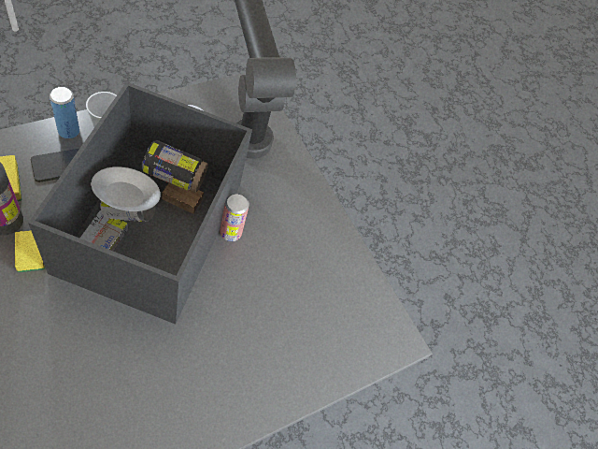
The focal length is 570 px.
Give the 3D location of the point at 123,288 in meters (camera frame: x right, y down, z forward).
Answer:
(-0.357, 0.130, 1.136)

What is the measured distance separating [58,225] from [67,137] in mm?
335

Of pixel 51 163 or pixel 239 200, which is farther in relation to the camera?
pixel 51 163

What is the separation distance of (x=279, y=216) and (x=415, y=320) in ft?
3.580

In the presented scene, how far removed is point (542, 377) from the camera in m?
2.275

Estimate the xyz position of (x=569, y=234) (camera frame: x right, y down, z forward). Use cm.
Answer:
(124.9, 4.5, 268.4)

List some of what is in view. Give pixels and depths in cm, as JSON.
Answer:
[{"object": "plate", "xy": [125, 189], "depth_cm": 120.1}, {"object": "box", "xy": [105, 231], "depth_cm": 124.9}, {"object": "jar", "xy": [174, 166], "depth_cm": 127.2}]

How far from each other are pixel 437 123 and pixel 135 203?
6.696 ft

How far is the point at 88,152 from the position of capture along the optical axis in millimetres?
1153

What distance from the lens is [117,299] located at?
1.200m

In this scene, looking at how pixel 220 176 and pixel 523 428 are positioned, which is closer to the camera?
pixel 220 176

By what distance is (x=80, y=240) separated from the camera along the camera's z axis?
40.35 inches

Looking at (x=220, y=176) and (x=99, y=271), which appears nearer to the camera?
(x=99, y=271)

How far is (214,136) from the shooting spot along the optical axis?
1.286 m

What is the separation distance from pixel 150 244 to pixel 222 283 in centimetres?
19.0

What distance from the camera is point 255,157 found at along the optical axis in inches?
58.01

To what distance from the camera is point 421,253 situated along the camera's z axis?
8.047ft

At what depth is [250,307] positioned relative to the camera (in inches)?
49.91
